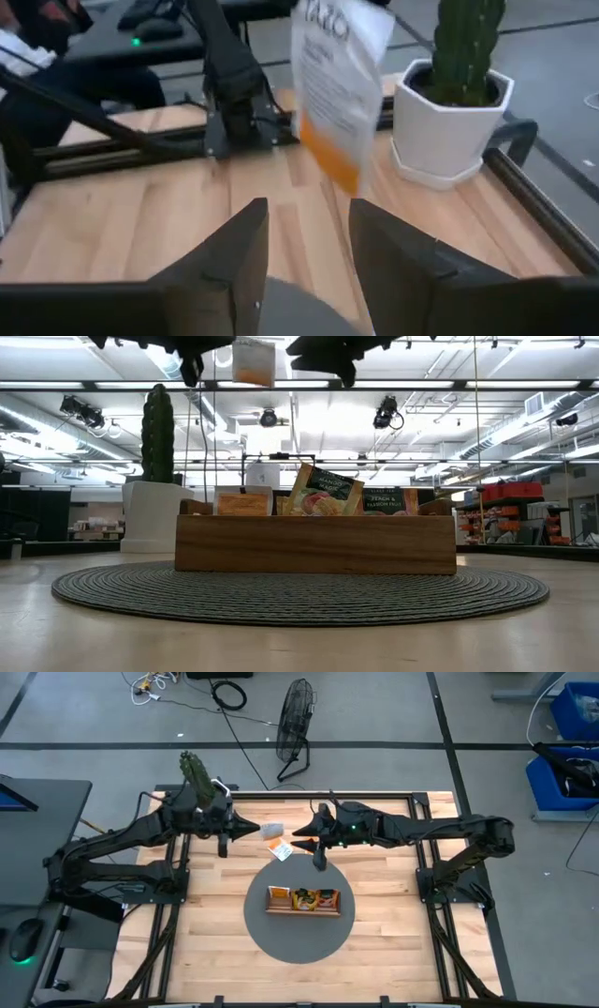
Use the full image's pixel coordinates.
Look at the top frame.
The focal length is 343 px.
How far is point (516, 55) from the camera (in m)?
2.483
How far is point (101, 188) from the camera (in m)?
0.555
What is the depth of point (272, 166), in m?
0.555
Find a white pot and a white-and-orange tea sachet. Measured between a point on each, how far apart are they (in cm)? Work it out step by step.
White pot: at (444, 136), depth ≈ 42.0 cm
White-and-orange tea sachet: at (338, 78), depth ≈ 15.6 cm
Difference across the image ≈ 17.7 cm
Depth difference = 42.0 - 15.6 = 26.4 cm
Distance = sqrt(difference across the image^2 + depth difference^2) = sqrt(17.7^2 + 26.4^2) = 31.8 cm
